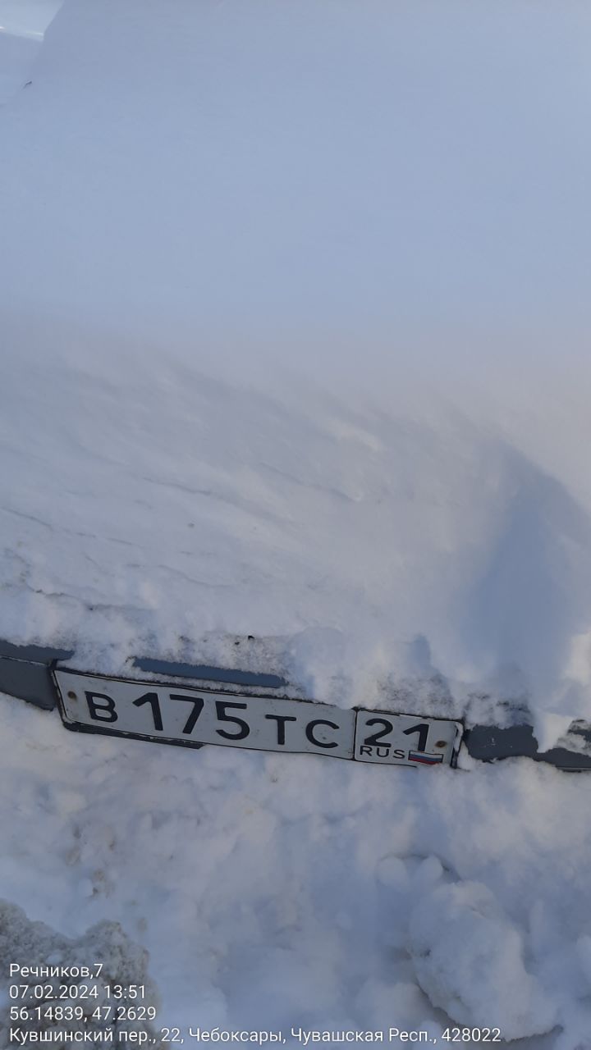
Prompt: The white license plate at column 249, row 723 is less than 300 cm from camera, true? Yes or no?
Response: yes

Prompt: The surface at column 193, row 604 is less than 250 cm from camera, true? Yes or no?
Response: yes

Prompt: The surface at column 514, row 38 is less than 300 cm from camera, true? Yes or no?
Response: yes

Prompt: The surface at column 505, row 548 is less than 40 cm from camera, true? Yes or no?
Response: no

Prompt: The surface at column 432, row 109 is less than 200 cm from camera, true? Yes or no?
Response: yes

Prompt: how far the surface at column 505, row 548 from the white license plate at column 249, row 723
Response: 39.7 cm

